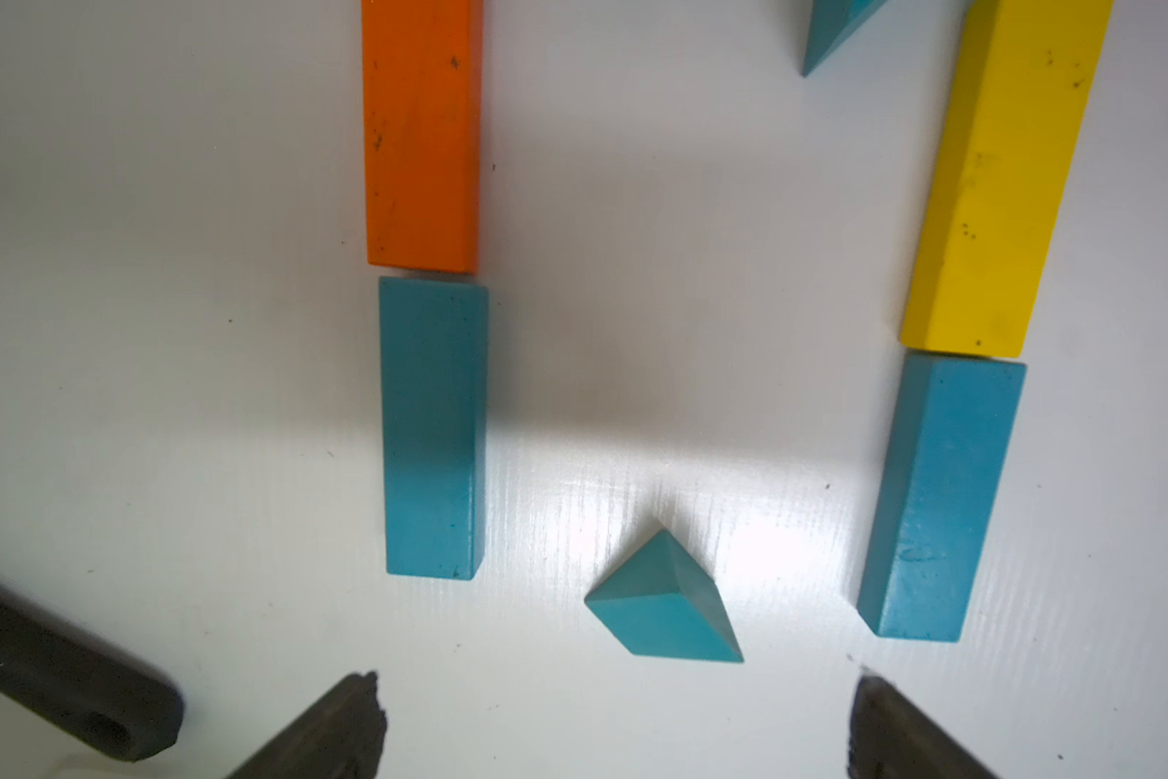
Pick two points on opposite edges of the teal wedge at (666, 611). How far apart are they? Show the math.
Real size ≈ 4.1 cm
Edge pixels: (623, 564), (712, 660)
Size in the image = √((712 − 623)² + (660 − 564)²) = 131 px
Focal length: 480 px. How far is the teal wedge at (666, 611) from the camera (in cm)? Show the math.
Distance = focal length × real size ÷ size in the image = 480 × 4.1 ÷ 131 = 15.0 cm
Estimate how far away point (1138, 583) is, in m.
0.173
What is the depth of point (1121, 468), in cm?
16.4
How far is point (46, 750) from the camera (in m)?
0.195
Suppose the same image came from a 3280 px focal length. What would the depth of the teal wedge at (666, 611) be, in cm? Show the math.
Distance = focal length × real size ÷ size in the image = 3280 × 4.1 ÷ 131 = 102.7 cm
